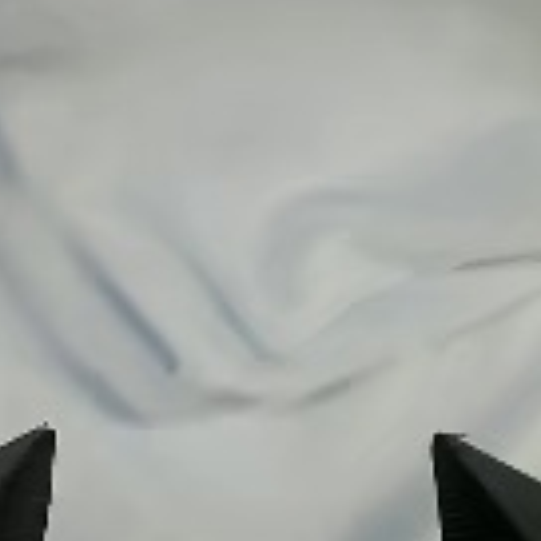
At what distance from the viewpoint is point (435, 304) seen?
0.911ft

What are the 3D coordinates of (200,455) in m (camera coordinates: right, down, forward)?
(-0.019, 0.051, 0.263)

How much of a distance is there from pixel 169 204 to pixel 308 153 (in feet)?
0.126

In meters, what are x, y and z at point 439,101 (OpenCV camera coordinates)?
(0.045, -0.045, 0.255)

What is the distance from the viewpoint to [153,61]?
0.220 metres

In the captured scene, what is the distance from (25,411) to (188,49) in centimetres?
9.8

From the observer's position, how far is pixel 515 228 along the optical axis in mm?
281

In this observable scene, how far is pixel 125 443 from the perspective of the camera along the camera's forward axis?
9.94 inches

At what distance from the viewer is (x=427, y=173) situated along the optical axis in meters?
0.262

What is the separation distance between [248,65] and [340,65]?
25 mm

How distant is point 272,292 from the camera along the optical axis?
0.255 meters

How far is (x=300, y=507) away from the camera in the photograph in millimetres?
282

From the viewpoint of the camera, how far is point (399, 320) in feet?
0.899

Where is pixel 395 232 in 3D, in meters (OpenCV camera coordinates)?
(0.034, -0.010, 0.264)

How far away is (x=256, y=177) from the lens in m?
0.241

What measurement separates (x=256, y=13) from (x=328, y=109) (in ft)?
0.102

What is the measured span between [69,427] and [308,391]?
67 millimetres
